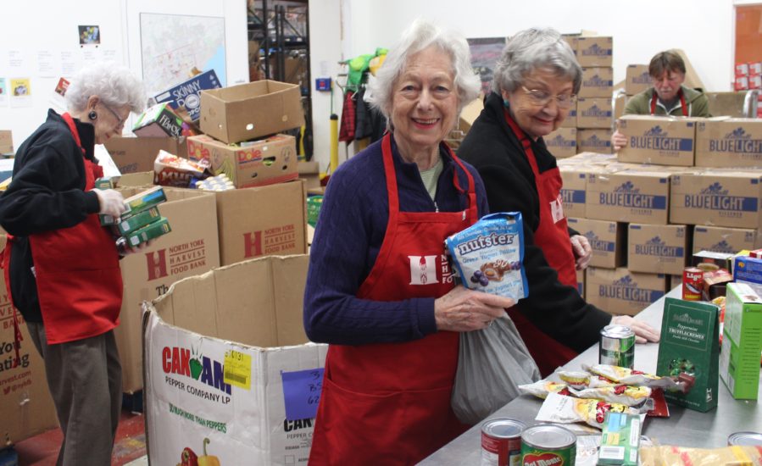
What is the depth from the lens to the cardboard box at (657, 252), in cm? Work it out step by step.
Opposite edges: (627, 249), (688, 249)
Physical size parallel to the image plane: about 31.2 cm
Size in the image = 688 - 627 = 61 px
Focal length: about 770 px
Distance = focal length * physical size / size in the image = 770 * 31.2 / 61 = 393.8 cm
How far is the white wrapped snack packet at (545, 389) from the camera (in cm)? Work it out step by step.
Opposite edges: (522, 394), (565, 383)
Physical size parallel to the image plane: about 9.1 cm
Size in the image = sqrt((565 - 522)^2 + (394 - 383)^2) = 44 px
Distance = focal length * physical size / size in the image = 770 * 9.1 / 44 = 159.2 cm
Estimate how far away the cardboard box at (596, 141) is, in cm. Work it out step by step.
Opposite edges: (577, 141), (611, 141)
Physical size parallel to the image plane: about 29.1 cm
Size in the image = 611 - 577 = 34 px
Distance = focal length * physical size / size in the image = 770 * 29.1 / 34 = 659.0 cm
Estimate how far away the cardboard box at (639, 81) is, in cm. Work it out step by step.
Opposite edges: (632, 64), (632, 95)
Physical size parallel to the image plane: about 25.7 cm
Size in the image = 95 - 64 = 31 px
Distance = focal length * physical size / size in the image = 770 * 25.7 / 31 = 638.4 cm
